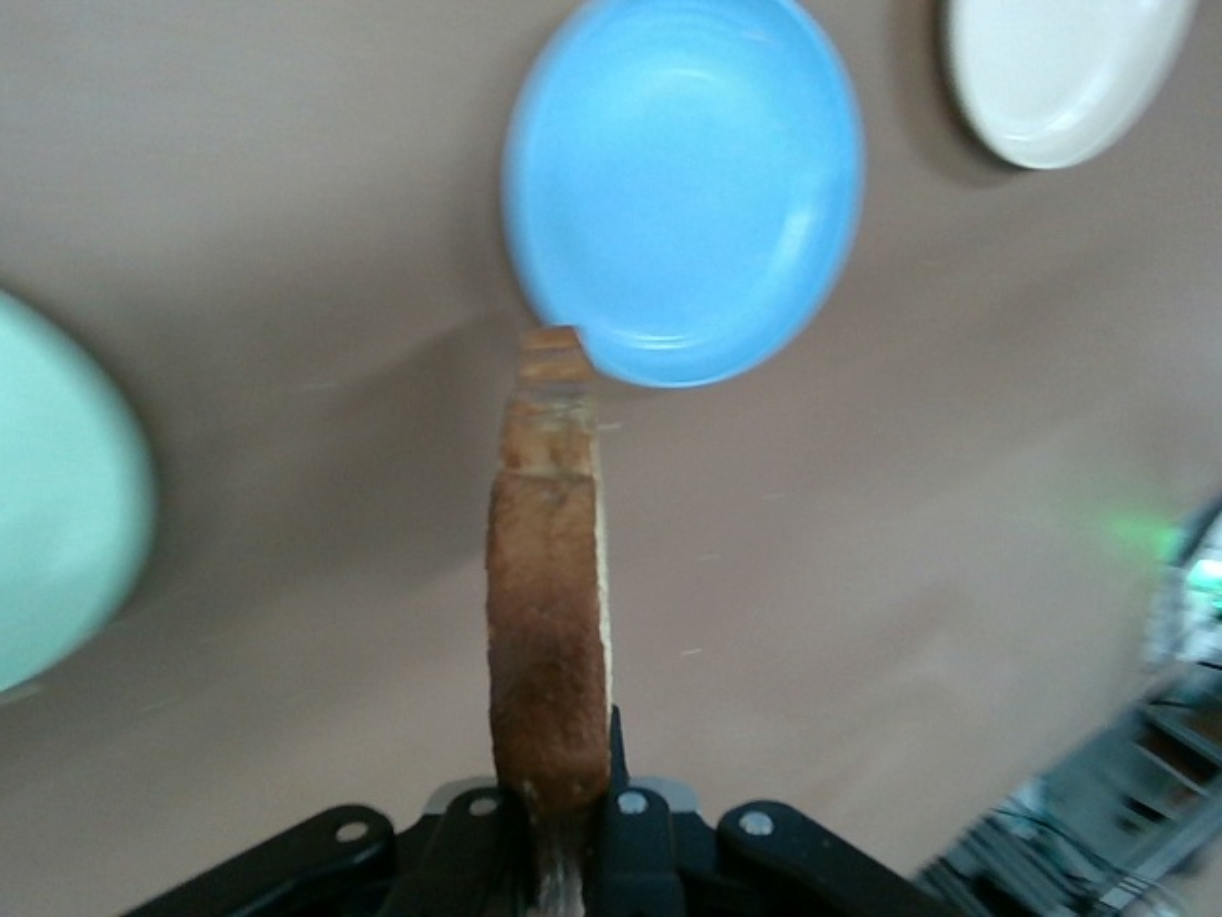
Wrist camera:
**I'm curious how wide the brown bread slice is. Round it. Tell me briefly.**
Somewhere near 2 cm.

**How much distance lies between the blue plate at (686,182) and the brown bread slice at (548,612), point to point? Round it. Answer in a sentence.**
I get 32 cm.

